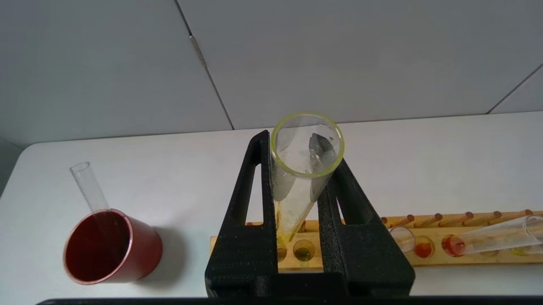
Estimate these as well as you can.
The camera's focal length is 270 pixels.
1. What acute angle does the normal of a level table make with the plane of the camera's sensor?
About 63 deg.
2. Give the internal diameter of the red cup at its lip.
About 7.6 centimeters.
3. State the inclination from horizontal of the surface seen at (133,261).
About 87 deg.
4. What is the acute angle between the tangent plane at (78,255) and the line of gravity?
About 7 deg.
